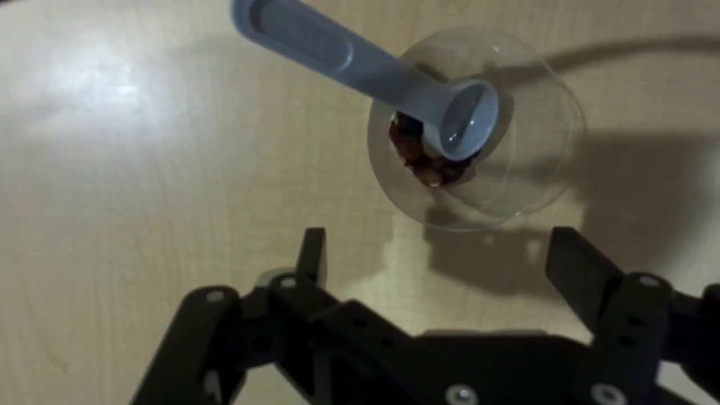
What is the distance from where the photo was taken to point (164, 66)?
237 millimetres

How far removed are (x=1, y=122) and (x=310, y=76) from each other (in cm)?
18.2

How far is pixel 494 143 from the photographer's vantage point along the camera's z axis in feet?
0.815

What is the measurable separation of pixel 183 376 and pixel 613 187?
0.262 m

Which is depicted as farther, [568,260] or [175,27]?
[175,27]

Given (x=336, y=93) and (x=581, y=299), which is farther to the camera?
(x=336, y=93)

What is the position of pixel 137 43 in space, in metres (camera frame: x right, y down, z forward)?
(-0.127, -0.091, 0.234)

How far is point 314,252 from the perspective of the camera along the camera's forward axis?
0.134 m

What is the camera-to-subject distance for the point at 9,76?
0.774 ft

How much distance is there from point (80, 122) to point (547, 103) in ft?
0.902

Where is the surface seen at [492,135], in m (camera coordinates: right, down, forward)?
(0.078, -0.041, 0.248)

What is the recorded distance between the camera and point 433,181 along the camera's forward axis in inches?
8.79

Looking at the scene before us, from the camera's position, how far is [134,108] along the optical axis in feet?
0.789

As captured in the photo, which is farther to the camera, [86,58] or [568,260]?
[86,58]

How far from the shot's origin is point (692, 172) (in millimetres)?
255

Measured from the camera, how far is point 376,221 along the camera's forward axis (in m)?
0.256

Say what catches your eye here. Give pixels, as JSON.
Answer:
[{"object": "clear cup", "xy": [539, 185]}, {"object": "spoon", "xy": [365, 68]}]

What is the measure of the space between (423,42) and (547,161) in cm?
10.3
